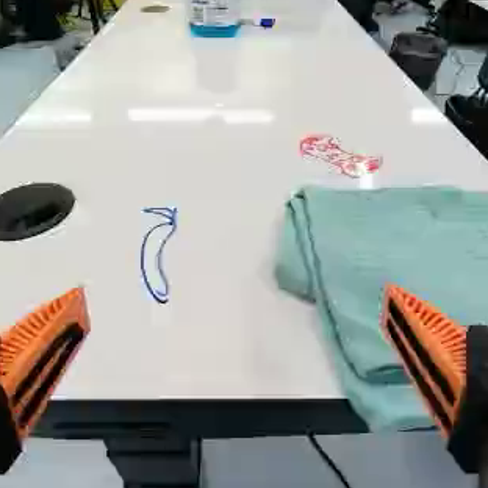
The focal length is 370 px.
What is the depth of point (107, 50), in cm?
73.8
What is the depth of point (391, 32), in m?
3.526
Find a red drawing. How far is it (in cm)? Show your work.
Location: (318, 146)
Edge pixels: (301, 139), (374, 171)
Size in the image = sqrt((374 - 301)^2 + (171 - 139)^2) = 80 px
Physical size: about 9.8 cm
Distance from the camera = focal length * physical size / size in the image = 370 * 9.8 / 80 = 45.3 cm
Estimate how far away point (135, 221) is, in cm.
35.4
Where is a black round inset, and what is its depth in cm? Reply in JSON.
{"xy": [25, 211], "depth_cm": 36.5}
